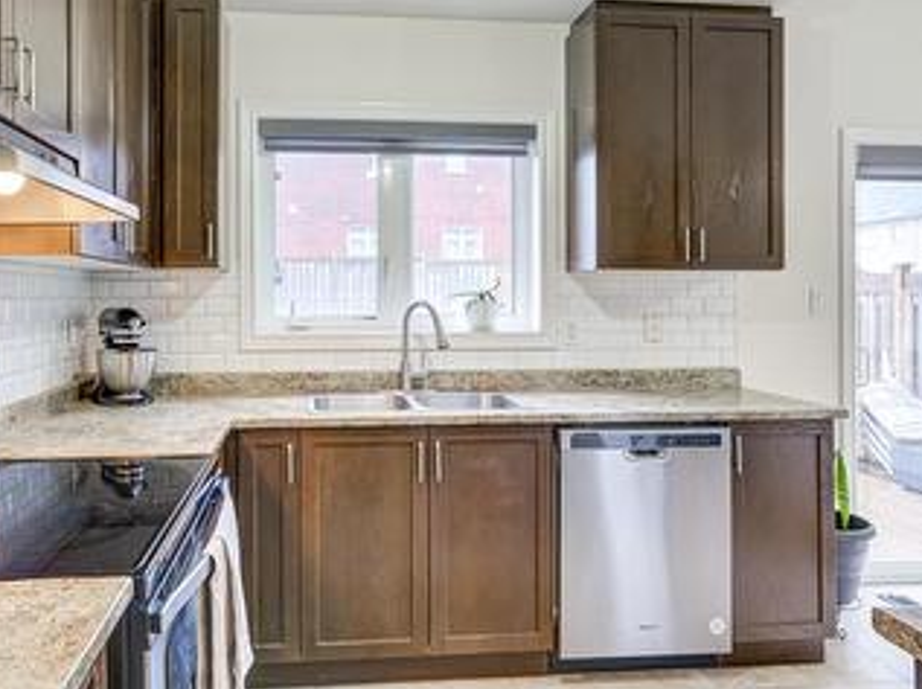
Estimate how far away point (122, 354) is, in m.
2.746
